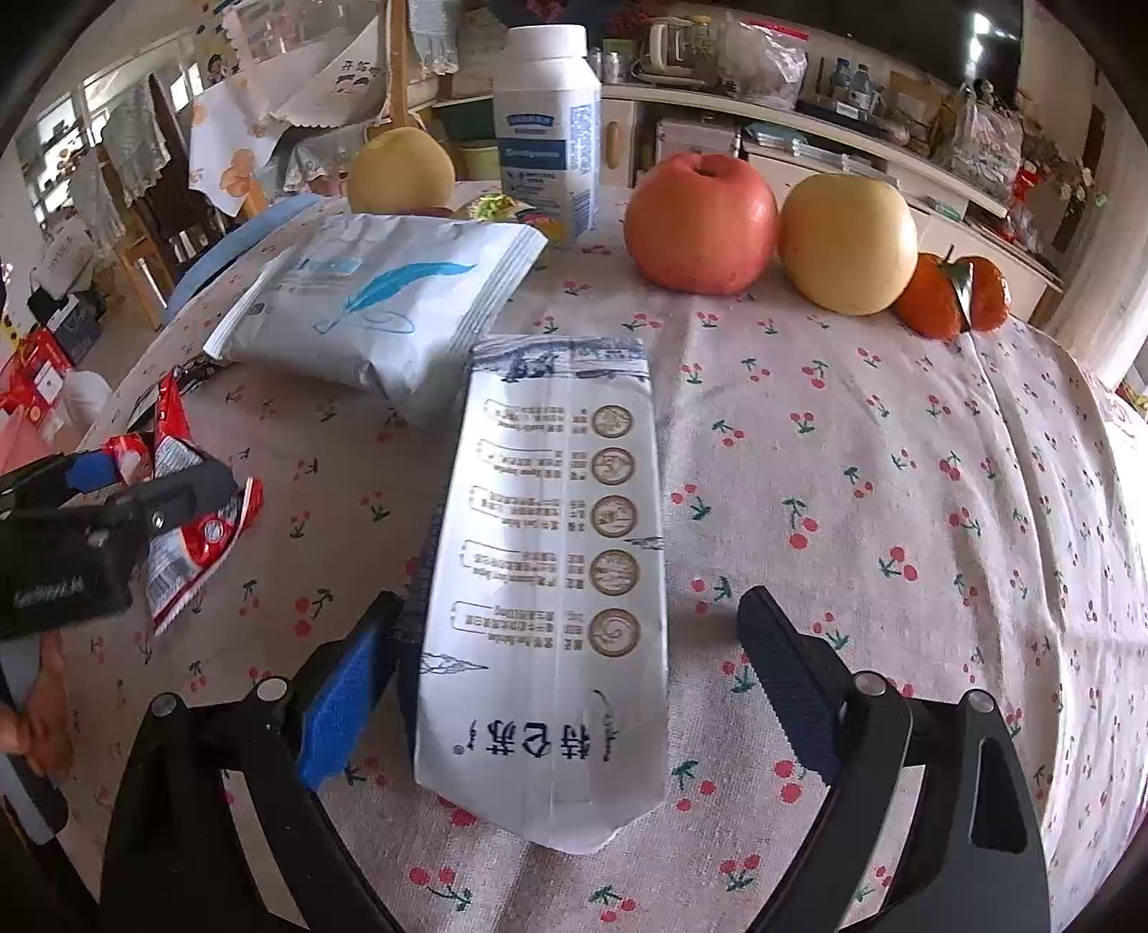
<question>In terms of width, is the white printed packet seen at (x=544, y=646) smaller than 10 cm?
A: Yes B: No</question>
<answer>A</answer>
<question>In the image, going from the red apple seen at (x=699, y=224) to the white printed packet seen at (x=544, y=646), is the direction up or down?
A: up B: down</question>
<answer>B</answer>
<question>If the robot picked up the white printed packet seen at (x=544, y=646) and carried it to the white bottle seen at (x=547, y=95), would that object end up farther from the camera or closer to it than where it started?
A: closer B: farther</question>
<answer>B</answer>
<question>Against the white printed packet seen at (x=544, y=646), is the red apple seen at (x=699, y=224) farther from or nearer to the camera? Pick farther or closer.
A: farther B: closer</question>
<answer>A</answer>
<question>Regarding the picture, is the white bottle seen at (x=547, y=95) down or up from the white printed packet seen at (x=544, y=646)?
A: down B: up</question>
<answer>B</answer>
